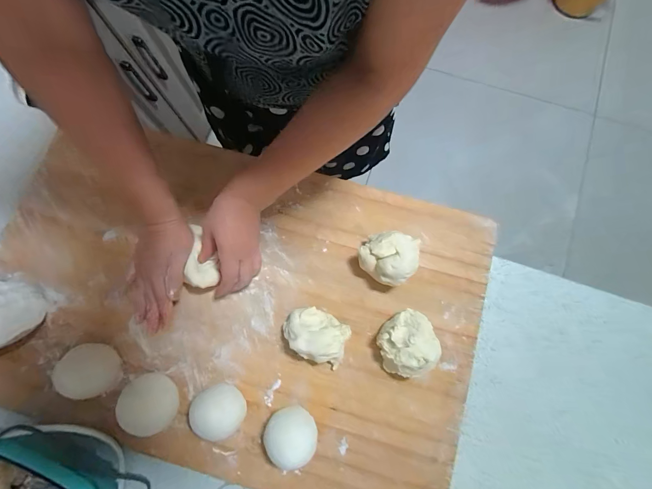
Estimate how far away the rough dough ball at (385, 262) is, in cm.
40.7
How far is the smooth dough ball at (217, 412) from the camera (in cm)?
36.7
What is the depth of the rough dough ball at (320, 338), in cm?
38.8
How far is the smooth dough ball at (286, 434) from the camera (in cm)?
36.8
